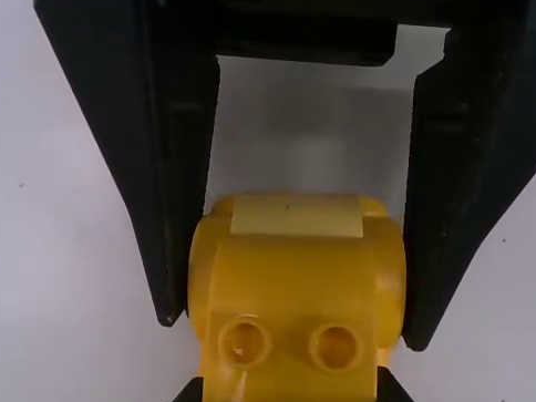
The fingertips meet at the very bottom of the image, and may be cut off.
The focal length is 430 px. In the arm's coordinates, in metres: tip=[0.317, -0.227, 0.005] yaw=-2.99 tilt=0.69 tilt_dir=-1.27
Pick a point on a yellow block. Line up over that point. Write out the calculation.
Yellow block: at (295, 303)
Where the gripper would land: (278, 399)
Gap right in the image ≈ 0.006 m
Gap up in the image ≈ 0.019 m
Image right, in the arm's axes = (cos(yaw), sin(yaw)) = (cos(-2.99), sin(-2.99)) = (-0.989, -0.151)
Image up, in the arm's axes = (-sin(yaw), cos(yaw)) = (0.151, -0.989)
Move = gap right × image right + gap up × image up = 0.006 × (-0.989, -0.151) + 0.019 × (0.151, -0.989) = (-0.003, -0.020) m
Target = tip + move = (0.317, -0.227) + (-0.003, -0.020) = (0.314, -0.247) m
Length of the move = √((-0.003)² + (-0.020)²) = 0.02022 m
Lined up already (within 0.02 m)? 0.02022 ≥ 0.02, so no
